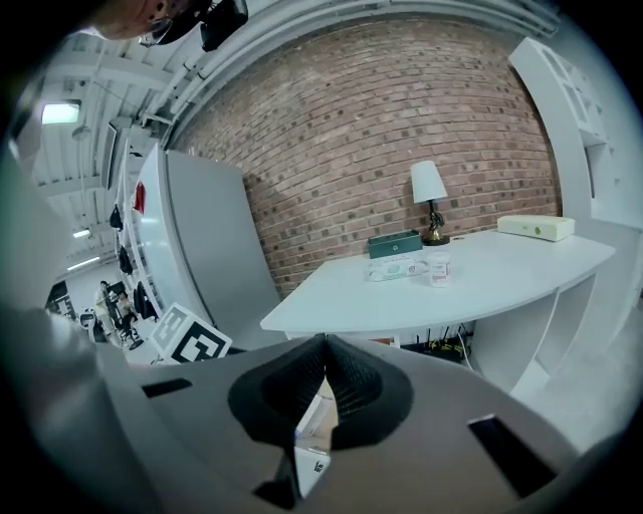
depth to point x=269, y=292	101cm
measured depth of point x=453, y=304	25cm
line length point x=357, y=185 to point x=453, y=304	75cm
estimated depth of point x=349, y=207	85cm
